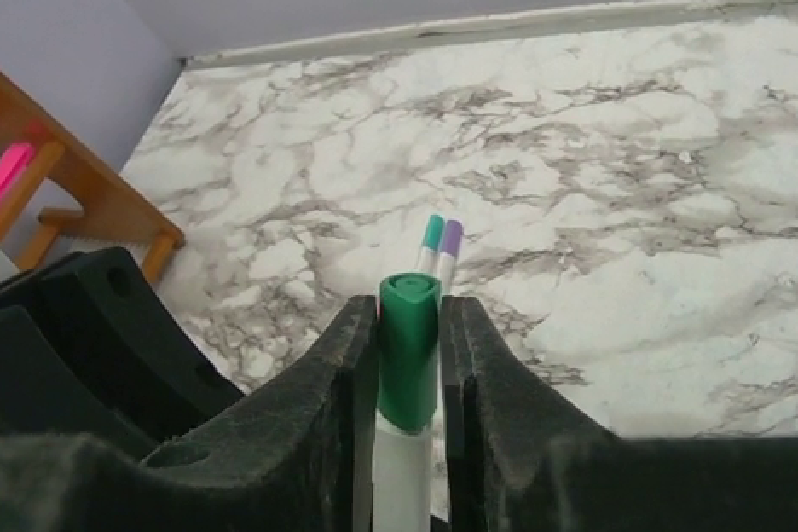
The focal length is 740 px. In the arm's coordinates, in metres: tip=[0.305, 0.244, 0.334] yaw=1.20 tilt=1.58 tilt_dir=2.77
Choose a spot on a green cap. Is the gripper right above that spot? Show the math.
Green cap: at (410, 355)
Where the gripper would land: (413, 310)
Offset right in the image ~ 0.000 m
Offset up in the image ~ -0.011 m
Image right, in the arm's axes = (cos(yaw), sin(yaw)) = (cos(1.20), sin(1.20)) = (0.362, 0.932)
Image up, in the arm's axes = (-sin(yaw), cos(yaw)) = (-0.932, 0.362)
Move = offset right * image right + offset up * image up = 0.000 * (0.362, 0.932) + (-0.011) * (-0.932, 0.362) = (0.010, -0.004) m
Goal = tip + move = (0.305, 0.244) + (0.010, -0.004) = (0.315, 0.240) m
Length of the move = sqrt(0.010**2 + (-0.004)**2) = 0.011 m
Lined up (within 0.02 m)? 0.011 < 0.02, so yes
